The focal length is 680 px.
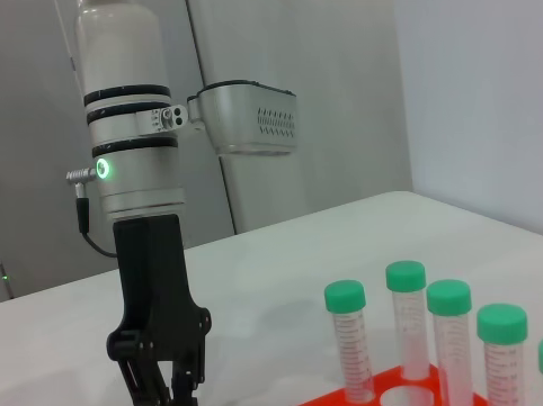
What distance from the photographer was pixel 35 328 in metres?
0.68

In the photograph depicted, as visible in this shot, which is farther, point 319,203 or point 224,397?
point 319,203

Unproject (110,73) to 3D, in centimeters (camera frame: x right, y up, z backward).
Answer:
(-10.0, 8.1, -42.6)

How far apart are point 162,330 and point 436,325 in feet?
0.58

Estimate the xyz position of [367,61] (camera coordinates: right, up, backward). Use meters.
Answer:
(0.182, 0.269, -1.305)

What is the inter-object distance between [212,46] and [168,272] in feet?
5.90

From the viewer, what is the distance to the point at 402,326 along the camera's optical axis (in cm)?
37.9

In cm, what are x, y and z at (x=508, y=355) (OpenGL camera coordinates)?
(10.5, -6.8, -30.6)

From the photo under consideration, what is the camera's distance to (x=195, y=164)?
2408mm

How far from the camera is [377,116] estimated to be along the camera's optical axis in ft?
4.33

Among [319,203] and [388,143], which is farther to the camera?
[319,203]

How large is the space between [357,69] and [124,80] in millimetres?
976

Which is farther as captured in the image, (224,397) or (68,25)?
(68,25)

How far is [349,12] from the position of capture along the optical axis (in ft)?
4.34

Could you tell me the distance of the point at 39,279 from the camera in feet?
7.48

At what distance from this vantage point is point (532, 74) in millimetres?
682

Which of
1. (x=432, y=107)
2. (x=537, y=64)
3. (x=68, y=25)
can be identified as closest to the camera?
(x=537, y=64)

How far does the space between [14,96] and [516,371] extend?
80.69 inches

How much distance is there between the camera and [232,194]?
238.8cm

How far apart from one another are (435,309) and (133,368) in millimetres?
200

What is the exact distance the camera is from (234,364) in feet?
1.81

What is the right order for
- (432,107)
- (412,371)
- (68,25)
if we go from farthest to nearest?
(68,25), (432,107), (412,371)

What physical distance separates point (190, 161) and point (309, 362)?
1907 mm
